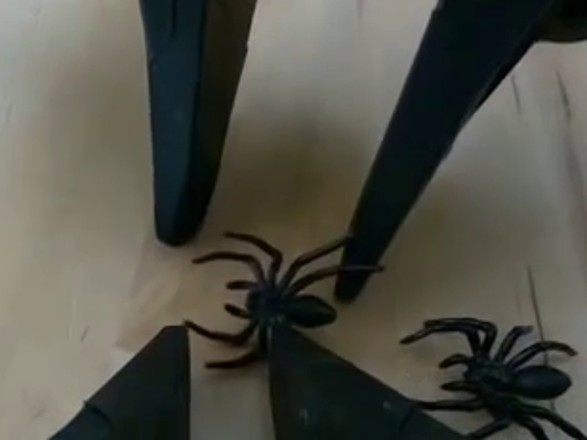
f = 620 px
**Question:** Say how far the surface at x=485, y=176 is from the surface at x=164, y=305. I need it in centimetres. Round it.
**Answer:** 8

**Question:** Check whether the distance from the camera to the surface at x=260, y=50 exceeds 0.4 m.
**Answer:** No

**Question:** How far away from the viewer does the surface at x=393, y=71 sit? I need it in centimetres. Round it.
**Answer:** 18

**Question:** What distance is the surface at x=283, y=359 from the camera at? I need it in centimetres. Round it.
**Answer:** 9

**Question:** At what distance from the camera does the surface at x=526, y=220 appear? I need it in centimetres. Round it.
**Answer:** 15

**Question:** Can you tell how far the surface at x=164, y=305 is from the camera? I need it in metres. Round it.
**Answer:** 0.12

